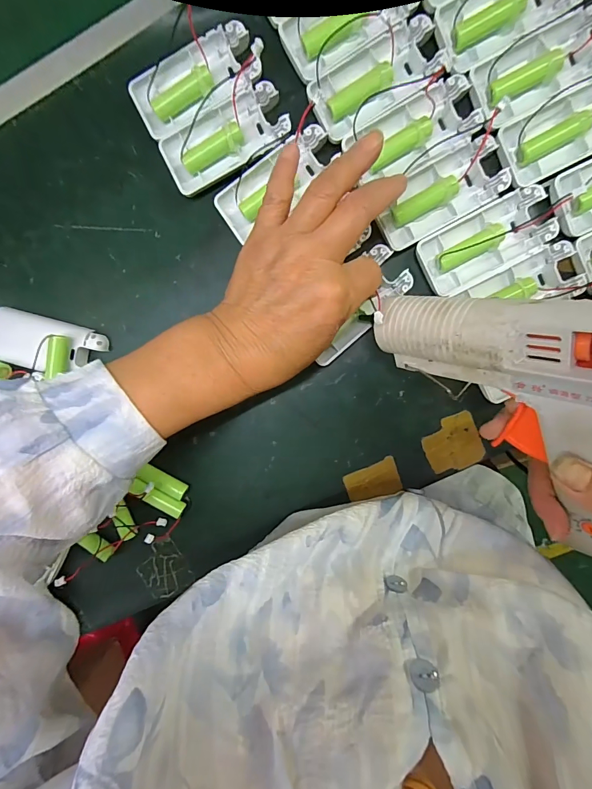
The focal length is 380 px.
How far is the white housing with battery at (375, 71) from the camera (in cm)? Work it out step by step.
Edge pixels: (314, 109), (433, 28)
Physical span ≈ 10.3 cm
Span in the image = √((433 − 314)² + (109 − 28)²) = 144 px
Depth = focal length × physical span ÷ span in the image = 380 × 10.3 ÷ 144 = 27.2 cm
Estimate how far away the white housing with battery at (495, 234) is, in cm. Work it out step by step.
Edge pixels: (420, 265), (546, 196)
Physical span ≈ 10.7 cm
Span in the image = √((546 − 420)² + (265 − 196)²) = 144 px
Depth = focal length × physical span ÷ span in the image = 380 × 10.7 ÷ 144 = 28.2 cm
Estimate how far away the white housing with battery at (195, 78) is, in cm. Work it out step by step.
Edge pixels: (139, 115), (259, 38)
Physical span ≈ 10.6 cm
Span in the image = √((259 − 139)² + (115 − 38)²) = 143 px
Depth = focal length × physical span ÷ span in the image = 380 × 10.6 ÷ 143 = 28.2 cm
